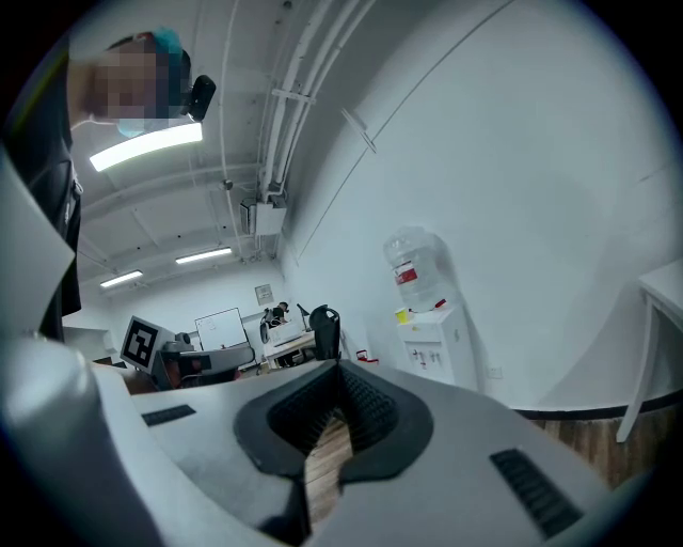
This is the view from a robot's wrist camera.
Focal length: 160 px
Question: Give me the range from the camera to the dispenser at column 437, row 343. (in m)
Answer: 0.70

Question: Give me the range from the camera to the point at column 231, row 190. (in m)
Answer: 2.07

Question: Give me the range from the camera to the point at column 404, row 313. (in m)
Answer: 0.86

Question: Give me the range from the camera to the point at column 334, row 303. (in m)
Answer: 2.22

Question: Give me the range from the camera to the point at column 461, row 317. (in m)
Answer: 0.77

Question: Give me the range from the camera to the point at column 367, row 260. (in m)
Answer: 1.44

